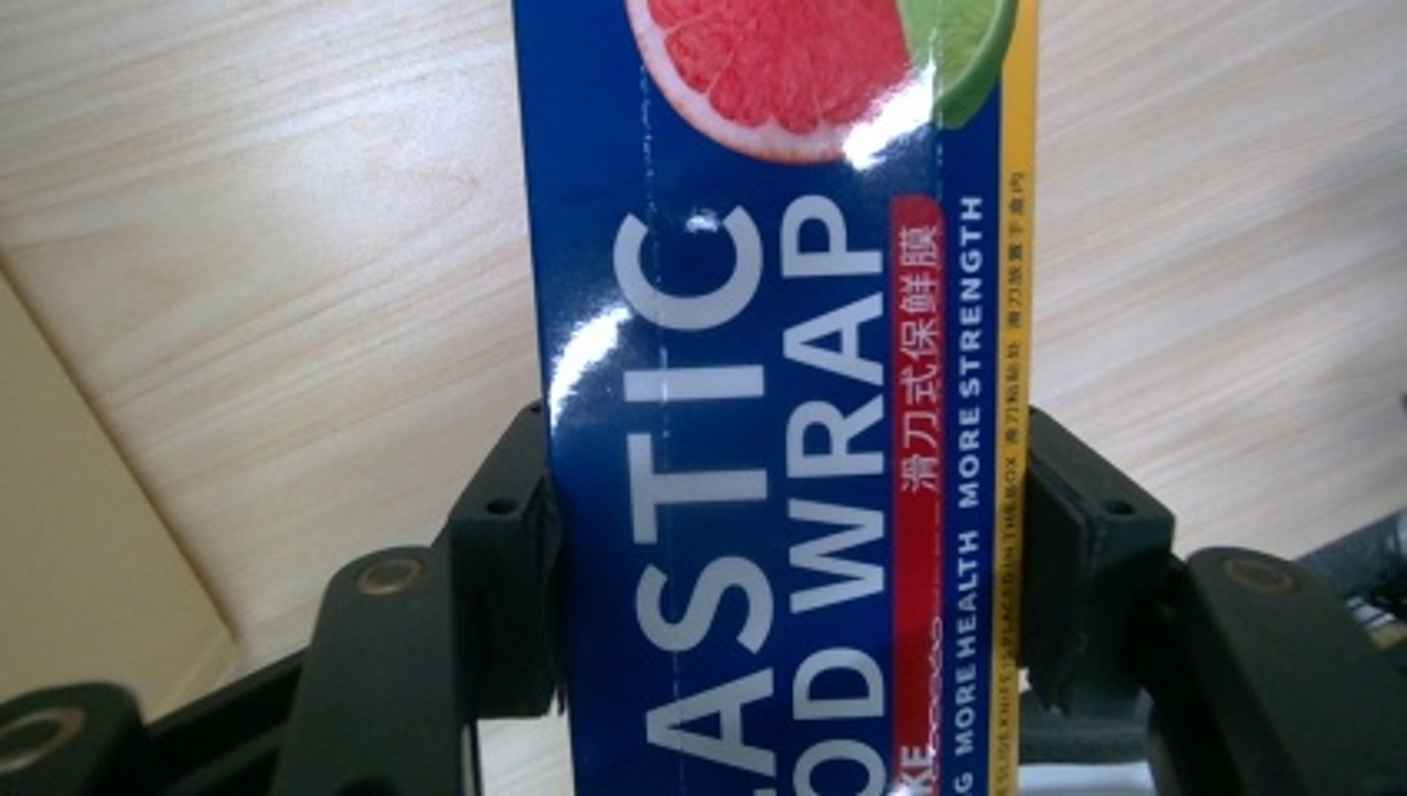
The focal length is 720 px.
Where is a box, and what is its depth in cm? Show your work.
Pixel: (778, 144)
Edge pixels: (549, 398), (1023, 398)
Size in pixels = 1023 − 549 = 474 px
True size ≈ 5.2 cm
Depth = focal length × true size / size in pixels = 720 × 5.2 / 474 = 7.9 cm
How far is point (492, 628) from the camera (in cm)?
7.4
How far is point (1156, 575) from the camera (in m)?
0.073
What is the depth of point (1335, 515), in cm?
28.5
